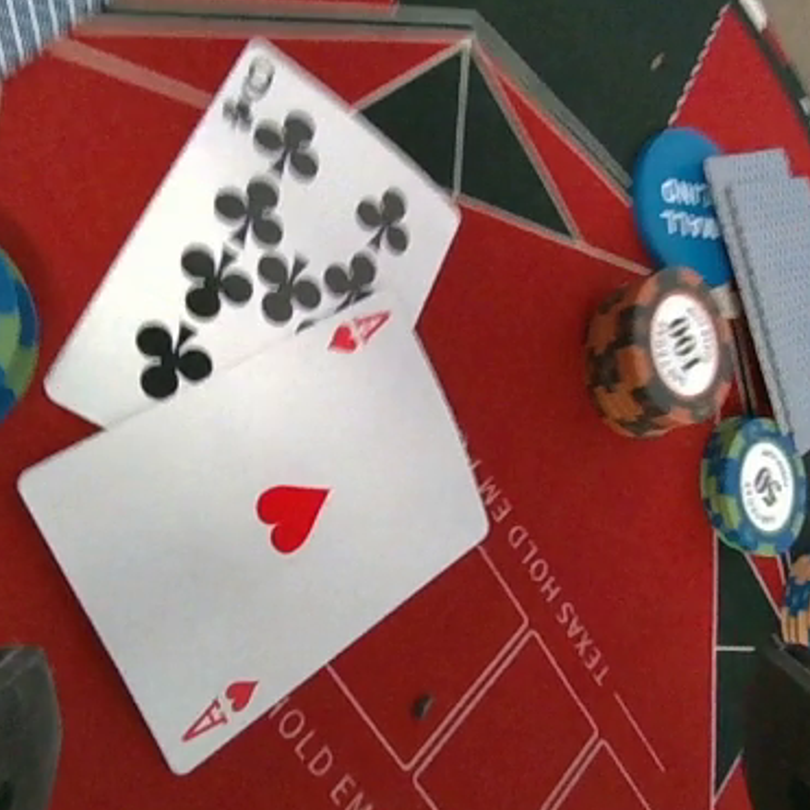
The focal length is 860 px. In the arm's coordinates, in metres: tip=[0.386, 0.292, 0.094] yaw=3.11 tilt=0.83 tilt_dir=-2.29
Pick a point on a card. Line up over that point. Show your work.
Card: pixel (236, 531)
Spot straight below the gripper: (175, 636)
Gap right in the image ≈ 0.011 m
Gap up in the image ≈ 0.018 m
Image right, in the arm's axes = (cos(yaw), sin(yaw)) = (cos(3.11), sin(3.11)) = (-1.000, 0.032)
Image up, in the arm's axes = (-sin(yaw), cos(yaw)) = (-0.032, -1.000)
Move = gap right * image right + gap up * image up = 0.011 * (-1.000, 0.032) + 0.018 * (-0.032, -1.000) = (-0.012, -0.018) m
Target = tip + move = (0.386, 0.292) + (-0.012, -0.018) = (0.374, 0.274) m
Length of the move = sqrt((-0.012)^2 + (-0.018)^2) = 0.022 m
Lined up before moving (within 0.02 m)? 0.022 >= 0.02, so no
